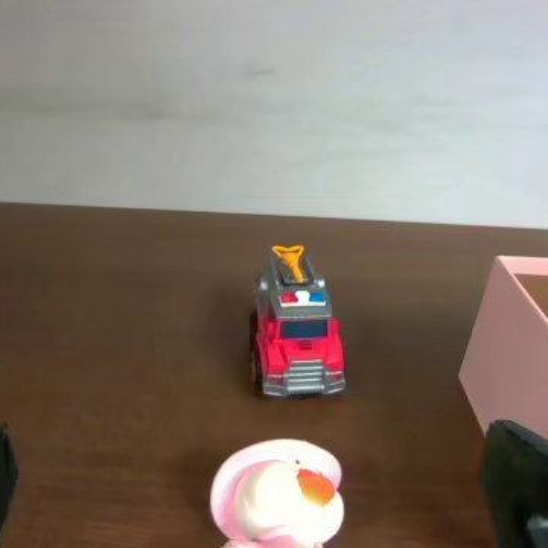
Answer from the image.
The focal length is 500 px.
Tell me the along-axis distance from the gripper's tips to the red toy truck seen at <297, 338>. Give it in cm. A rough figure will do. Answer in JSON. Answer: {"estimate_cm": 21}
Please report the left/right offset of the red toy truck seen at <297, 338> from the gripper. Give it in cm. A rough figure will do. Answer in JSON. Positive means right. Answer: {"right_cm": 3}
